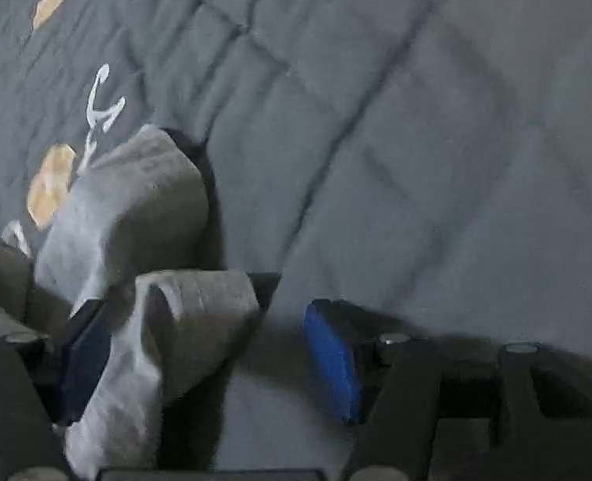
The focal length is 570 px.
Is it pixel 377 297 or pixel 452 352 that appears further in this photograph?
pixel 377 297

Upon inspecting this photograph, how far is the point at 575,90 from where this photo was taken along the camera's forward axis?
4.69 inches

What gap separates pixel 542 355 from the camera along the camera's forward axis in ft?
0.294

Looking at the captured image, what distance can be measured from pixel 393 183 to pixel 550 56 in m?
0.054

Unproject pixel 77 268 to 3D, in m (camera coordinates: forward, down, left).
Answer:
(0.198, 0.011, 0.078)

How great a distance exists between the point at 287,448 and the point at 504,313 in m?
0.069

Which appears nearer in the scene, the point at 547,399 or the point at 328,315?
the point at 547,399

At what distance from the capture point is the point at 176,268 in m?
0.208

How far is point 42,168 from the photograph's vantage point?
0.368 metres

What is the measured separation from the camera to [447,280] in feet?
0.438

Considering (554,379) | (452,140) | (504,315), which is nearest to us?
(554,379)

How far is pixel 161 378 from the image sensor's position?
0.147 meters

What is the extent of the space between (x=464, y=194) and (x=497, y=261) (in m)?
0.021

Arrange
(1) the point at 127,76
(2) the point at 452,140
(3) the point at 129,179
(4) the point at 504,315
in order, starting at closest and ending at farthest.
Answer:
(4) the point at 504,315, (2) the point at 452,140, (3) the point at 129,179, (1) the point at 127,76

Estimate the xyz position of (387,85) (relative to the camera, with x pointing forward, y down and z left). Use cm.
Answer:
(16.6, -4.5, -2.8)

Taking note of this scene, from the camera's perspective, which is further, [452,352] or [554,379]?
[452,352]

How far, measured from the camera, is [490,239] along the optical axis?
0.128 metres

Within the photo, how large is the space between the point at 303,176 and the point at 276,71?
0.168ft

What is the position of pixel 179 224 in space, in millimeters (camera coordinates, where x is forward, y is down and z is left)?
(207, -6, 42)

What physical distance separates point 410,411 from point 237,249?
0.126m

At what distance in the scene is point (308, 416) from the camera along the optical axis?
15.0 centimetres

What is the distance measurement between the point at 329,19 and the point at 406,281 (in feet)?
0.343

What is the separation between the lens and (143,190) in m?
0.200
